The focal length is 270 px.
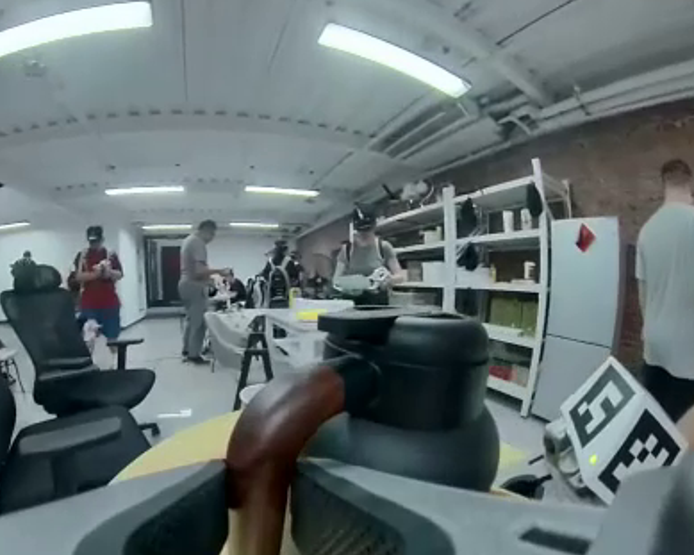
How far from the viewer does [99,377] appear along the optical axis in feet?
3.174

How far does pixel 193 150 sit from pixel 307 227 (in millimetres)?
3088

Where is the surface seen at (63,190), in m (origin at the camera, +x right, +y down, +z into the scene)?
(-4.781, -1.923, 3.113)

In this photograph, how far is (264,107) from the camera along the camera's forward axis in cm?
278.9

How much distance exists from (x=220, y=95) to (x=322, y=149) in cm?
172.8

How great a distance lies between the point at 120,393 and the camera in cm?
86.9

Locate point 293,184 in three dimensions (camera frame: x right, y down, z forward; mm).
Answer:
(-972, -1841, 5257)

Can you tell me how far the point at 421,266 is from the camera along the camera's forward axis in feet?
11.584

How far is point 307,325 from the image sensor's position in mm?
1183

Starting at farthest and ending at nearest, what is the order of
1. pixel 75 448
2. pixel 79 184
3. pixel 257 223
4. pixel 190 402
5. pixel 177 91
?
pixel 257 223 > pixel 79 184 > pixel 177 91 > pixel 190 402 > pixel 75 448

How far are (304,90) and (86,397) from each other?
3172 mm

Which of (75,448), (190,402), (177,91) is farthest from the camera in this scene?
(177,91)

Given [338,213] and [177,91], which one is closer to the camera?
[177,91]

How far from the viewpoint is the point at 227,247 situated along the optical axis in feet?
17.277

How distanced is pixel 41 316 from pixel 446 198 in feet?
11.631

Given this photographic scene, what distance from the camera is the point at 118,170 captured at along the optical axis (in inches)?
128.29

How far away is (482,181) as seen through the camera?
3440 millimetres

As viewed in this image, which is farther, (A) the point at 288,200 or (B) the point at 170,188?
(A) the point at 288,200

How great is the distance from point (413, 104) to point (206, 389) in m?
3.660

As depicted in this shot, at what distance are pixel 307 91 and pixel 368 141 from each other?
49.21 inches

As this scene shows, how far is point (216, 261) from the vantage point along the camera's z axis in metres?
5.113

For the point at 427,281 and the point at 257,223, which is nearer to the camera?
the point at 427,281

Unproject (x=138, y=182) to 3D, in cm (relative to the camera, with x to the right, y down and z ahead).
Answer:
(-355.0, -191.4, 388.3)
